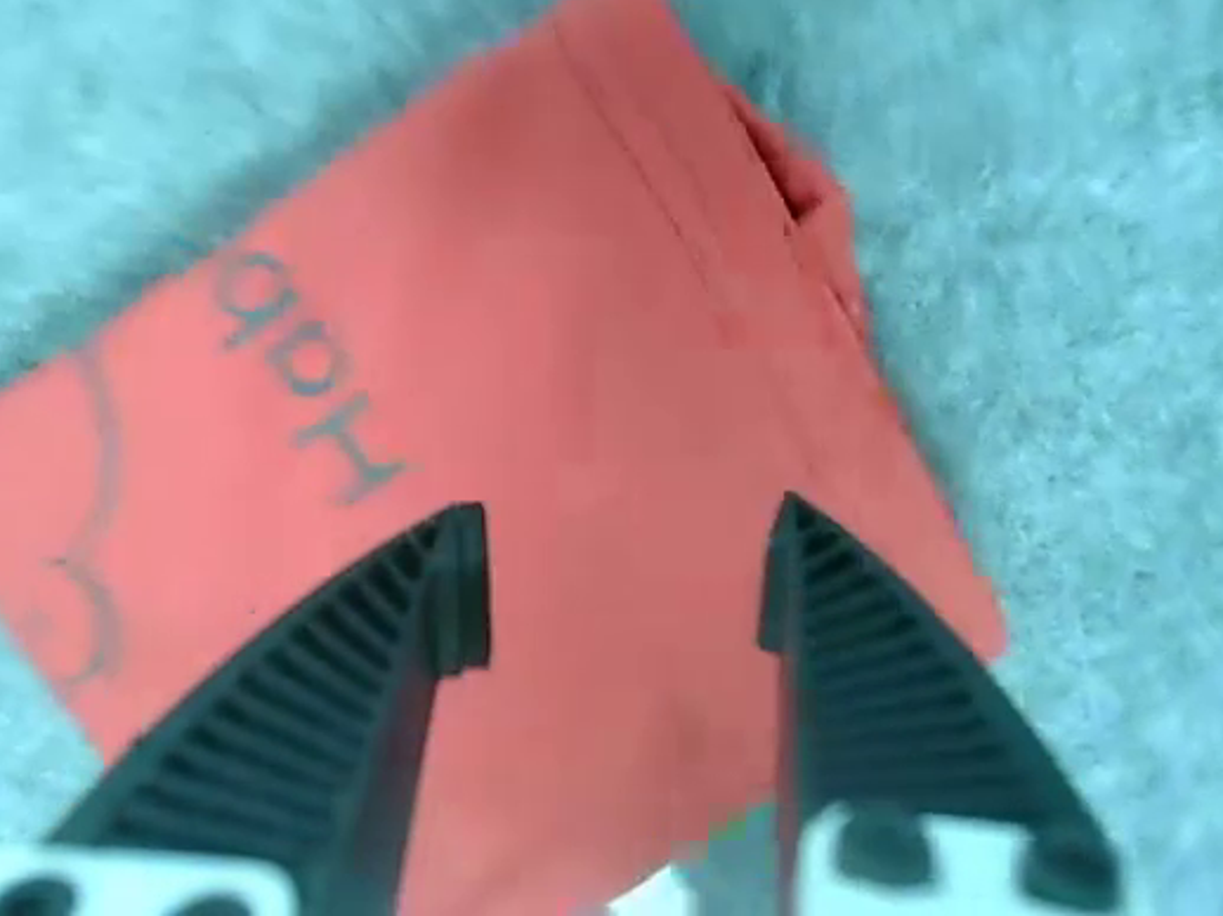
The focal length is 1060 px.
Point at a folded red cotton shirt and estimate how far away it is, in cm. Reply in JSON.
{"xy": [581, 374], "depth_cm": 18.8}
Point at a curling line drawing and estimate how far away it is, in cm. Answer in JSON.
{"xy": [72, 574], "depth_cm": 19.7}
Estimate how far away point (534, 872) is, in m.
0.207
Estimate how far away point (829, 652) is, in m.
0.100
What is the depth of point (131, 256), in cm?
19.2
